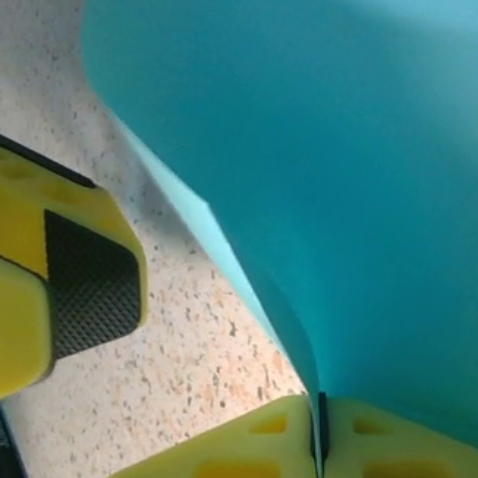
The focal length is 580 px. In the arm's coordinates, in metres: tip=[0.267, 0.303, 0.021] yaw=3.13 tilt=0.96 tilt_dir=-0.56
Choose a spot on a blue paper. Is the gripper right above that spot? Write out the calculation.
Blue paper: pixel (313, 57)
Where the gripper would land: (370, 411)
Error right in the image ≈ -0.014 m
Error up in the image ≈ 0.065 m
Image right, in the arm's axes = (cos(yaw), sin(yaw)) = (cos(3.13), sin(3.13)) = (-1.000, 0.012)
Image up, in the arm's axes = (-sin(yaw), cos(yaw)) = (-0.012, -1.000)
Move = error right · image right + error up · image up = -0.014 · (-1.000, 0.012) + 0.065 · (-0.012, -1.000) = (0.013, -0.065) m
New position = tip + move = (0.267, 0.303) + (0.013, -0.065) = (0.280, 0.238) m
Distance to move = √(0.013² + (-0.065)²) = 0.066 m
Lined up (within 0.02 m)? 0.066 ≥ 0.02, so no
